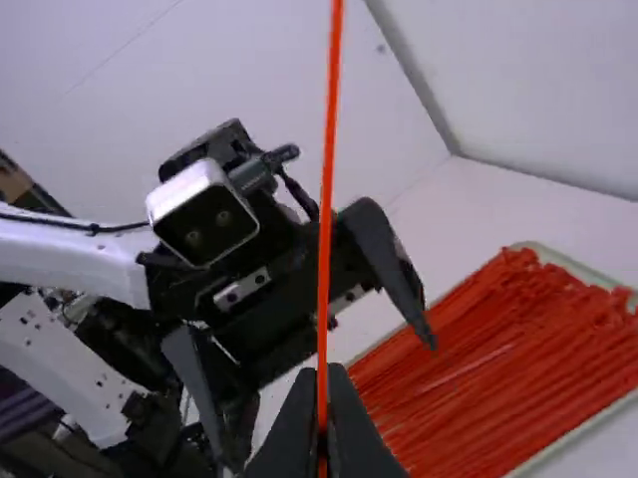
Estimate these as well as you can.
So how far is pixel [601, 447] from pixel [111, 122] (cm)? Number only.
=> 90.6
So how far is pixel [484, 237] from pixel [302, 338] (cm)? Number only.
=> 50.2
So how far is pixel [54, 441] from pixel [381, 28] (cm)? Number only.
=> 126.7
From where this photo was taken, how far away is pixel [111, 122] (cm)? Number only.
=> 78.3
the depth at pixel [54, 441] (cm)? Number only.
=> 98.5
Looking at this photo, what's the depth of pixel [601, 447] (cm)? Number only.
=> 33.5
Camera-wise, pixel [573, 344] or pixel [302, 338], which is closer?
=> pixel [302, 338]
Estimate the camera's range to pixel [381, 28]. Give it in cm. Number only.
=> 82.9
